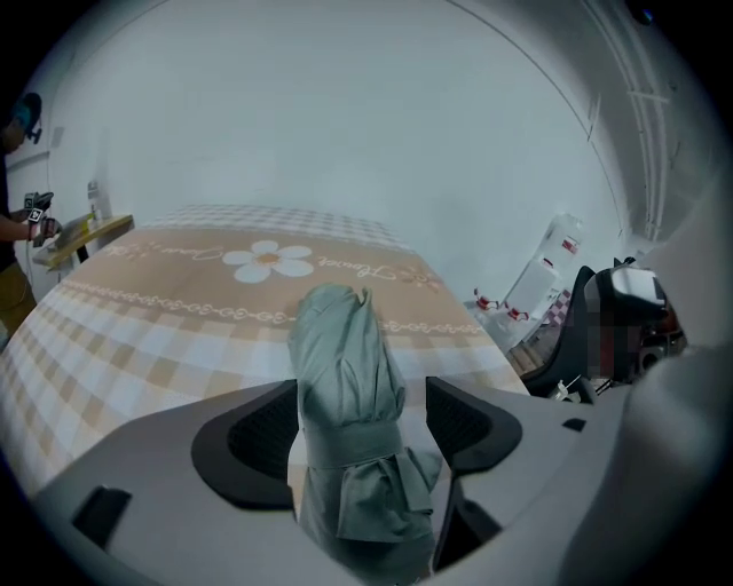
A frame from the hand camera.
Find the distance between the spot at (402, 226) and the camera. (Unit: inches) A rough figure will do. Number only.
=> 31
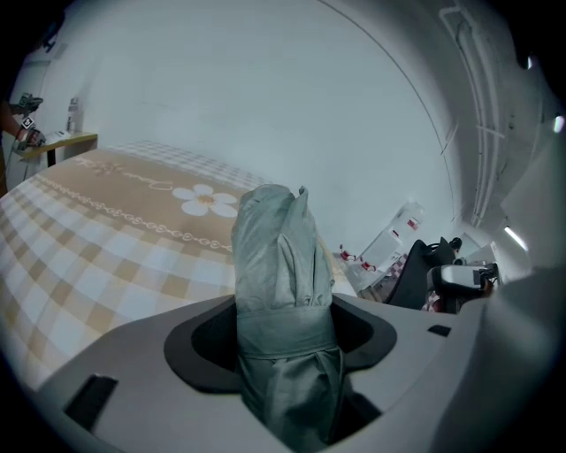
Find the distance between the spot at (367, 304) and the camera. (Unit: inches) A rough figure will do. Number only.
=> 3
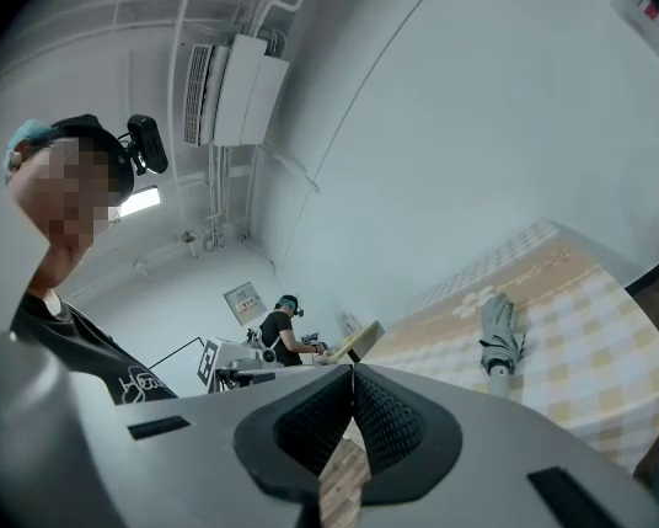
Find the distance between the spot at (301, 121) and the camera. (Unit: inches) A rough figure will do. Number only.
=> 54
